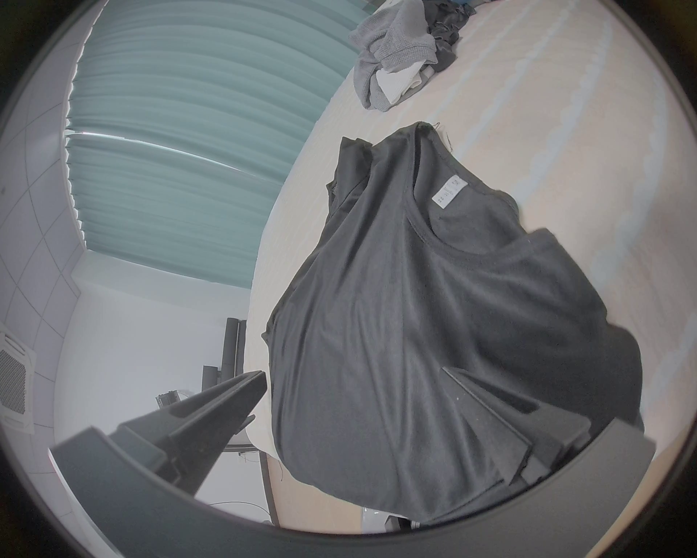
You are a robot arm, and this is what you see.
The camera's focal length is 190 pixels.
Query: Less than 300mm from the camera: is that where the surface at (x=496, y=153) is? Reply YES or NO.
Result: YES.
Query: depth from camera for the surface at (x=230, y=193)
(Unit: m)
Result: 1.405m.
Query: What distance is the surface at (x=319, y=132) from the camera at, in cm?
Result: 75.4cm.
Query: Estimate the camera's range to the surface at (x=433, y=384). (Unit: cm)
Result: 12.4cm.
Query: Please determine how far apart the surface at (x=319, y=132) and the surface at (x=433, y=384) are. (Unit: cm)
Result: 102.3cm.
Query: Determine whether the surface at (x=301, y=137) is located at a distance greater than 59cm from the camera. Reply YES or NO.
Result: YES.
